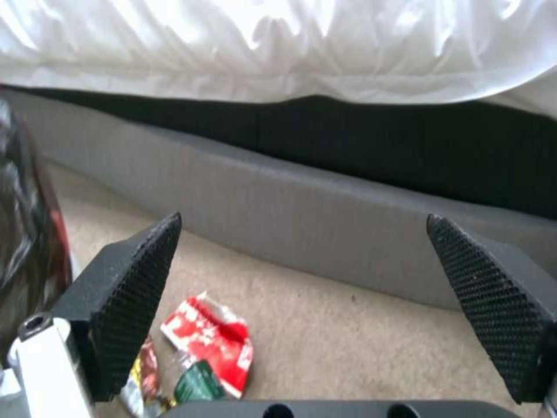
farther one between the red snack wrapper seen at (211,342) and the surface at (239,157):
The surface at (239,157).
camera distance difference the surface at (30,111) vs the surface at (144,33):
29.2 cm.
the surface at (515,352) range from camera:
7.9 cm.
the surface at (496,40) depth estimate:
34.3 cm.
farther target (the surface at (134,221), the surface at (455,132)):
The surface at (134,221).
